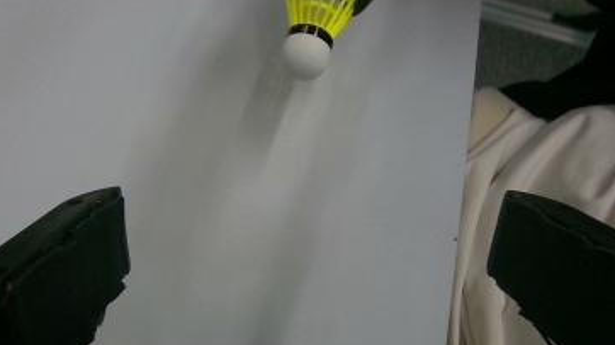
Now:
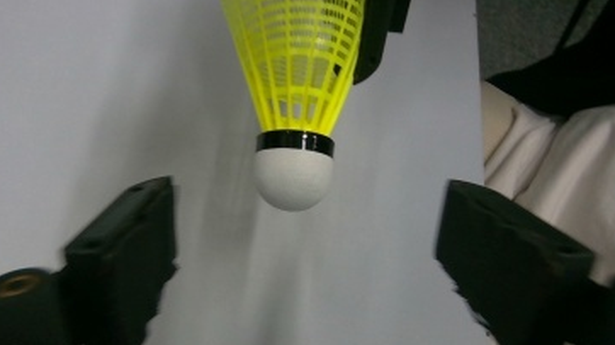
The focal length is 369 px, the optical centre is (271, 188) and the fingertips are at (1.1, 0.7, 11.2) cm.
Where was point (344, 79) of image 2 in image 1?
[344, 3]
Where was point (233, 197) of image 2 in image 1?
[267, 104]
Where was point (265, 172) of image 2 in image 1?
[288, 46]
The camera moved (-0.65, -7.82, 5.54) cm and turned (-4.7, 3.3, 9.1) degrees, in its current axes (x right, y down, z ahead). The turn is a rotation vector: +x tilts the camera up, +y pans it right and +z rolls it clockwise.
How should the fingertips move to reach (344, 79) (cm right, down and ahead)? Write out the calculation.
Same point in image 1: (344, 3)
Lens distortion: small
Corrected for the turn = (344, 3) rotated by (4.7, -3.3, -9.1) degrees = (291, -43)
Shift in y = -43 - 79 = -122 px
Pixels from centre = -43 - 188 = -231 px
Depth = (focal length * move down - pixels from centre * move ahead) / shift = (369 * (-7.82) - (-231) * 5.54) / (-122) = (-2885.58 - (-1279.74)) / (-122) = -1605.84 / (-122) = 13.2 cm
Right of the camera = (x - centre x) * depth / focal length = (344 - 271) * 13.2 / 369 = 2.6 cm
Down from the camera = (y - centre y) * depth / focal length = (79 - 188) * 13.2 / 369 = -3.9 cm
From the fingertips = (right, down, depth) - fingertips = (2.6, -3.9, 13.2) - (1.1, 0.7, 11.2) = (1.5, -4.6, 2.0) cm
Between the fingers? no
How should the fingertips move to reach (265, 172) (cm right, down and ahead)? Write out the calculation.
Same point in image 1: (288, 46)
Lens distortion: small
Corrected for the turn = (288, 46) rotated by (4.7, -3.3, -9.1) degrees = (241, 11)
Shift in y = 11 - 172 = -161 px
Pixels from centre = 11 - 188 = -177 px
Depth = (focal length * move down - pixels from centre * move ahead) / shift = (369 * (-7.82) - (-177) * 5.54) / (-161) = (-2885.58 - (-980.58)) / (-161) = -1905 / (-161) = 11.8 cm
Right of the camera = (x - centre x) * depth / focal length = (265 - 271) * 11.8 / 369 = -0.2 cm
Down from the camera = (y - centre y) * depth / focal length = (172 - 188) * 11.8 / 369 = -0.5 cm
From the fingertips = (right, down, depth) - fingertips = (-0.2, -0.5, 11.8) - (1.1, 0.7, 11.2) = (-1.3, -1.2, 0.6) cm
Between the fingers? maybe
